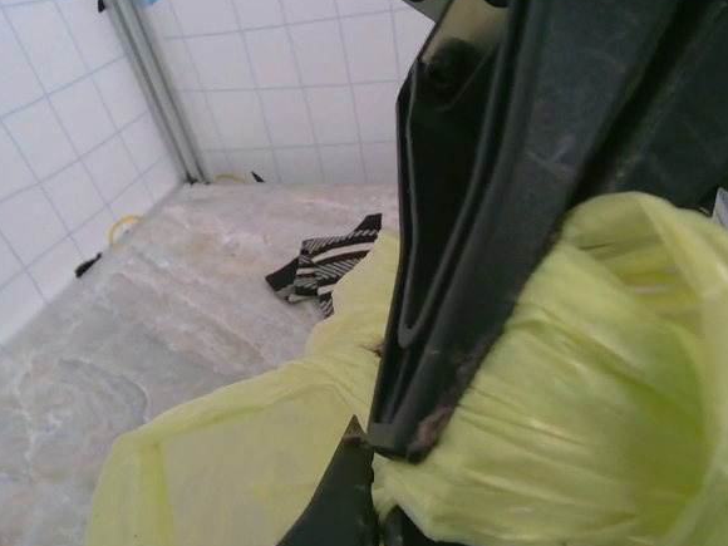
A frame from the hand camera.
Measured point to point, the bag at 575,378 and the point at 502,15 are 6 cm apart.
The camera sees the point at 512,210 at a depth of 5 cm.
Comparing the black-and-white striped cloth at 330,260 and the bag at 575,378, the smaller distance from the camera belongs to the bag.
